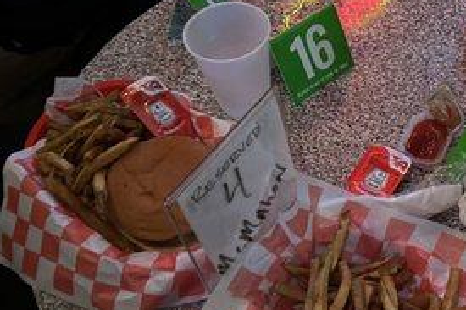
Operator: Judge whether the white card with writing at (x=239, y=187) lies more than 1 m away from the camera.
A. Yes B. No
Robot: B. No
Operator: Where along the depth axis is the french fries at (x=368, y=304), counting from the camera?
A. 1.283 m B. 2.111 m C. 3.476 m D. 0.779 m
Robot: D. 0.779 m
Operator: Roughly how far is the white card with writing at (x=239, y=187) from the french fries at (x=368, y=304) in the actual scene?
A. 0.137 m B. 0.035 m C. 0.069 m
Robot: A. 0.137 m
Operator: Along the viewing direction, how far away is pixel (x=104, y=149)?
A. 0.858 m B. 1.667 m
Robot: A. 0.858 m
Operator: Could you estimate how far pixel (x=163, y=114) is from the camera?
A. 0.890 m B. 0.472 m
Robot: A. 0.890 m
Operator: For this image, determine the depth of pixel (x=378, y=302).
A. 0.402 m B. 1.546 m C. 0.205 m D. 0.789 m
Robot: D. 0.789 m
Operator: At what distance from the camera does pixel (x=90, y=307) appear?
A. 0.378 m B. 1.731 m C. 0.809 m D. 3.705 m
Robot: C. 0.809 m
